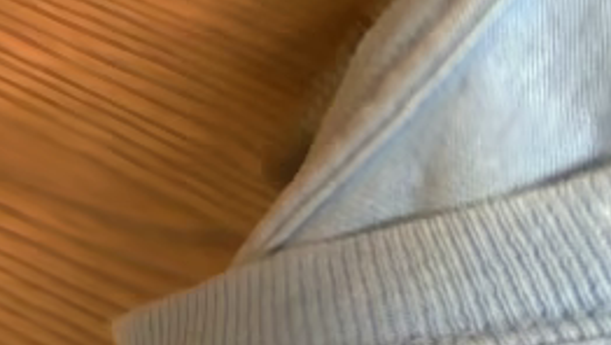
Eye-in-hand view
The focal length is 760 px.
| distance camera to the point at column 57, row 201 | 23 centimeters. |
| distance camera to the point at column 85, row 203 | 23 centimeters. |
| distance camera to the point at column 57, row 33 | 24 centimeters. |
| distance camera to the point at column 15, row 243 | 23 centimeters. |
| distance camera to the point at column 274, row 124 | 23 centimeters. |
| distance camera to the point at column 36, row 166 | 23 centimeters. |
